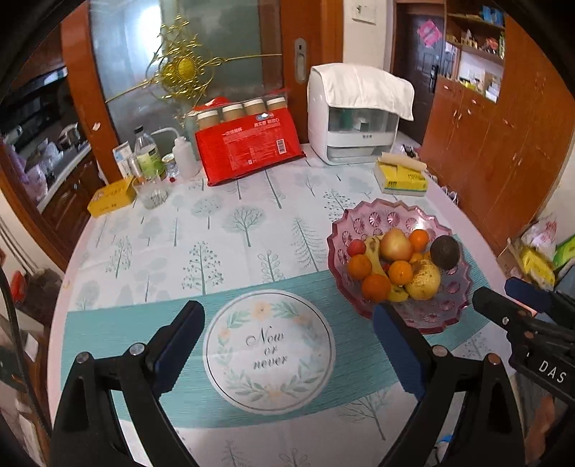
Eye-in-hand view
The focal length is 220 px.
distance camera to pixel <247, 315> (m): 0.346
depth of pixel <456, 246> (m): 0.290
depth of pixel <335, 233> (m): 0.364
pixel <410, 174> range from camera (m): 0.504
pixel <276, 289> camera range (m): 0.376
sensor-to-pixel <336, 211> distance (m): 0.497
